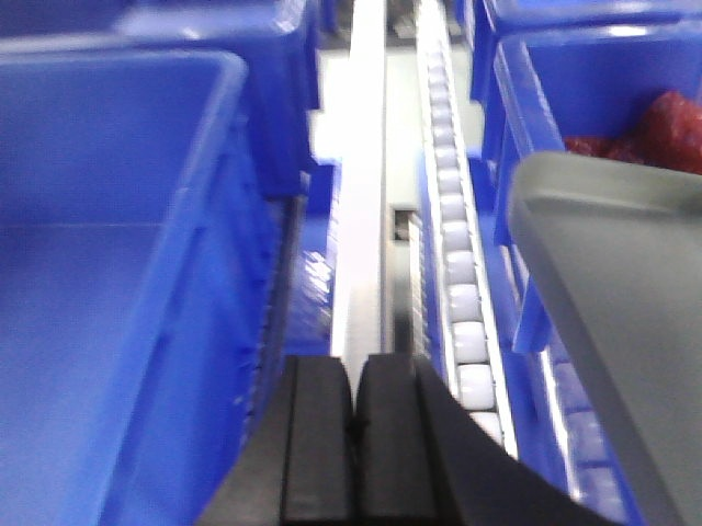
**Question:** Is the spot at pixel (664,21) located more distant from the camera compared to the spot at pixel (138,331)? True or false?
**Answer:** True.

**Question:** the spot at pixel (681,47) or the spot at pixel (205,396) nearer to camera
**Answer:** The spot at pixel (205,396).

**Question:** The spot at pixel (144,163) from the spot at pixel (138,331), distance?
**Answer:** Approximately 24.1cm.

